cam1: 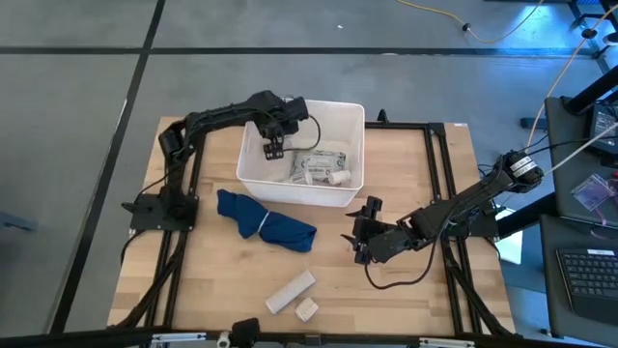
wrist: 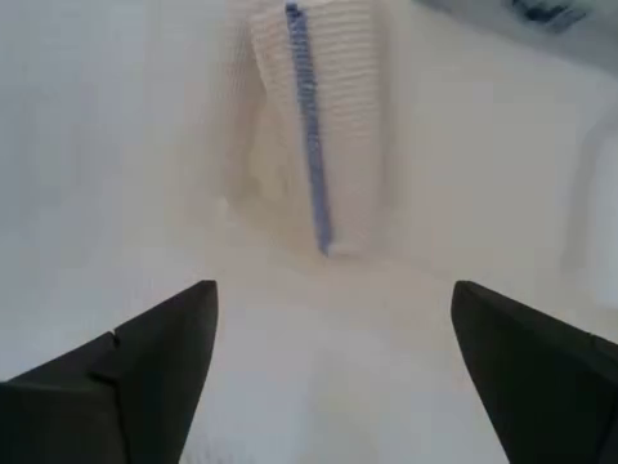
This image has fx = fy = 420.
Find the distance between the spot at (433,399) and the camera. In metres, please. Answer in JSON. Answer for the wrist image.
{"result_m": 0.254}
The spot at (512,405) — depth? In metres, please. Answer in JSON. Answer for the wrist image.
{"result_m": 0.087}
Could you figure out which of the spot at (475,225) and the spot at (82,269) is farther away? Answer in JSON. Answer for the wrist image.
{"result": "spot at (82,269)"}
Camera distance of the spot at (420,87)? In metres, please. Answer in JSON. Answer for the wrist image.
{"result_m": 0.193}
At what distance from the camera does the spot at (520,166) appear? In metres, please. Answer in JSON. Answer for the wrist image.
{"result_m": 0.193}
